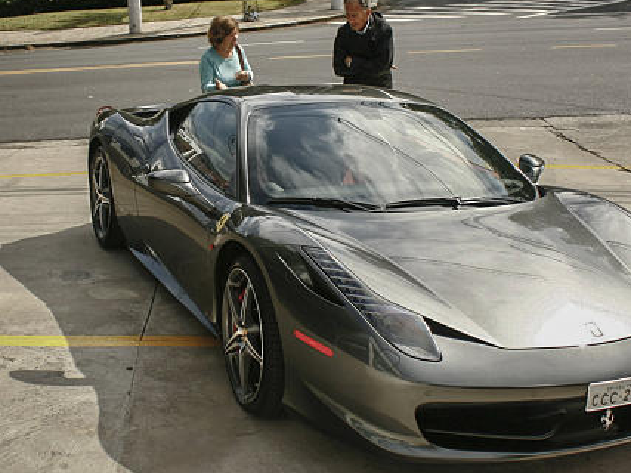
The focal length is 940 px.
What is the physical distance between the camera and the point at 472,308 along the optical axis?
139 inches

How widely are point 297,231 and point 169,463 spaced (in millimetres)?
1071

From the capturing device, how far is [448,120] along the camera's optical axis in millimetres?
5206

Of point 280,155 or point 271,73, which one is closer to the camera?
point 280,155

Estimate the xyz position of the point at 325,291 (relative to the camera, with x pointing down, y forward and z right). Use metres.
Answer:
(0.21, 3.62, 0.04)

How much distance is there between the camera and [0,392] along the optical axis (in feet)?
14.3

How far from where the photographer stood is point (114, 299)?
5589 mm

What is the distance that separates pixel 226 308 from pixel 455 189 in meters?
1.24

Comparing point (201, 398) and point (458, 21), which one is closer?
point (201, 398)

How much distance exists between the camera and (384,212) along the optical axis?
4.27m

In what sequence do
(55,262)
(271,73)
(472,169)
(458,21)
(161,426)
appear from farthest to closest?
(458,21) → (271,73) → (55,262) → (472,169) → (161,426)

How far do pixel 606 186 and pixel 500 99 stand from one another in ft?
15.4

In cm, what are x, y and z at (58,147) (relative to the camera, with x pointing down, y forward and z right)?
(-100, 1046, -286)

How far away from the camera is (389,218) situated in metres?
4.20

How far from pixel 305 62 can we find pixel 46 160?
7766mm

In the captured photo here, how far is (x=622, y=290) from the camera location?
12.4 ft

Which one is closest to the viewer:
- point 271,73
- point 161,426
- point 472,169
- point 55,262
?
point 161,426

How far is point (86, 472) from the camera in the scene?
3.67m

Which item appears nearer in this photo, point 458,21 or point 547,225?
point 547,225

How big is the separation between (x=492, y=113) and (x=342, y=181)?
25.1 feet

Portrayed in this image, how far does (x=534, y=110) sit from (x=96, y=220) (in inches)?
275

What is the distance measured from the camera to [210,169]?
4941 mm

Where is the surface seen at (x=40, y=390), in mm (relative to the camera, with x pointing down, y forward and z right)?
(711, 4380, -1267)
